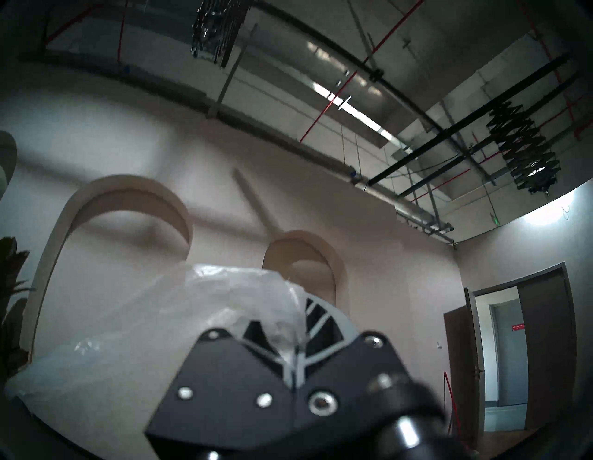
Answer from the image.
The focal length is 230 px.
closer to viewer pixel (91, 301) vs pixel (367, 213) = Pixel (91, 301)
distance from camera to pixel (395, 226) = 2.59 m
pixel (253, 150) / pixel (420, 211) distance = 2.60 m
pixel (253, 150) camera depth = 1.97 m
